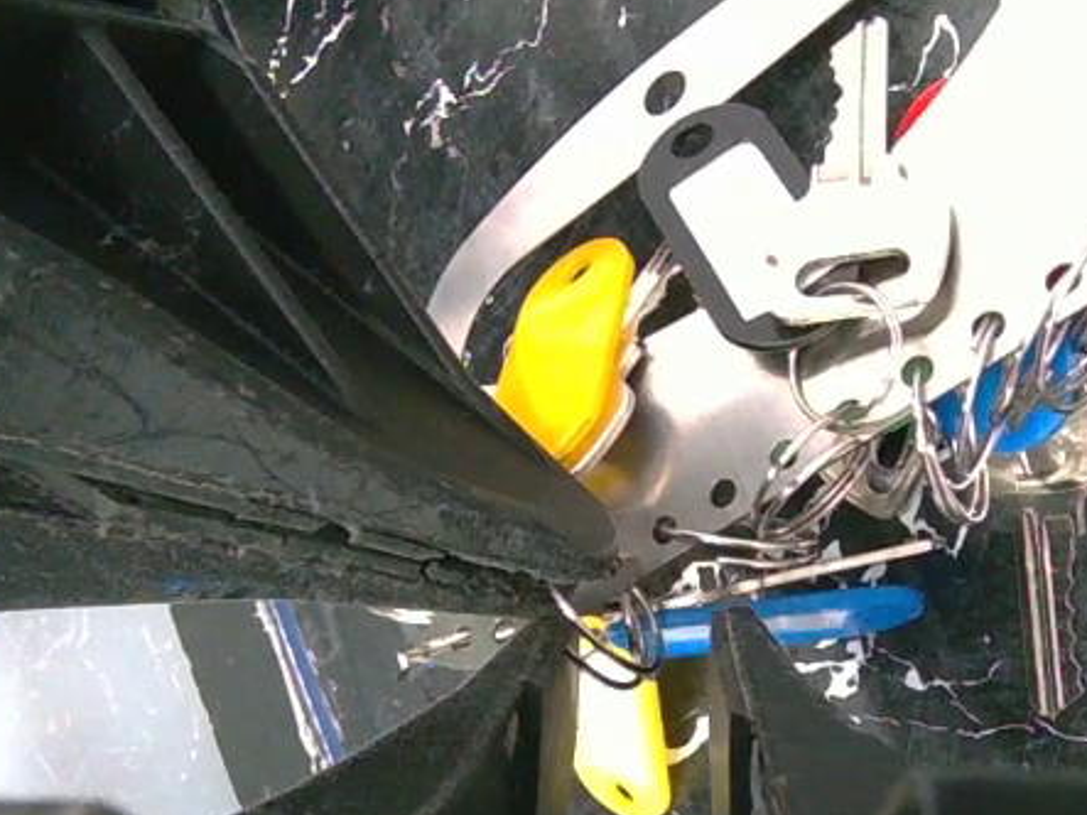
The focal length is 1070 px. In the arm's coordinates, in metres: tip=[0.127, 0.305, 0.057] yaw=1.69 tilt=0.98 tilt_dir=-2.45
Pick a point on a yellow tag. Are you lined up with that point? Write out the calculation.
Yellow tag: at (626, 749)
Where the gripper would land if it went straight down: (803, 583)
Error right in the picture ≈ -0.029 m
Error up in the picture ≈ -0.033 m
Picture right, in the arm's axes = (cos(yaw), sin(yaw)) = (cos(1.69), sin(1.69)) = (-0.119, 0.993)
Picture up, in the arm's axes = (-sin(yaw), cos(yaw)) = (-0.993, -0.119)
Move = error right · picture right + error up · picture up = -0.029 · (-0.119, 0.993) + (-0.033) · (-0.993, -0.119) = (0.036, -0.025) m
Goal = tip + move = (0.127, 0.305) + (0.036, -0.025) = (0.163, 0.280) m
Distance to move = √(0.036² + (-0.025)²) = 0.044 m
Lined up (within 0.02 m)? 0.044 ≥ 0.02, so no
